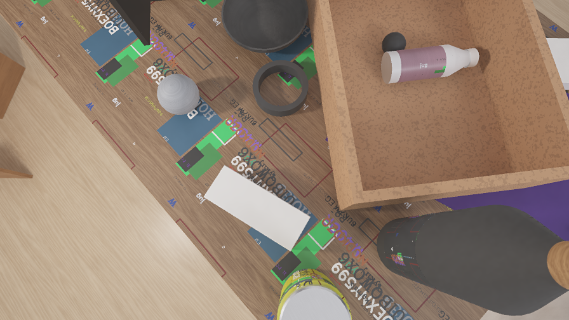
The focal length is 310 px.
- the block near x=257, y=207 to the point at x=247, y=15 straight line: 36.8 cm.
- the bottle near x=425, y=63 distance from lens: 49.5 cm.
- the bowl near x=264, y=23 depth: 57.7 cm.
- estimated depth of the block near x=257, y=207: 44.5 cm.
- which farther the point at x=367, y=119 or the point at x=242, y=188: The point at x=367, y=119.
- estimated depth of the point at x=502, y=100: 50.3 cm.
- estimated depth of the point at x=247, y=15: 58.1 cm.
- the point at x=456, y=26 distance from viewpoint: 56.5 cm.
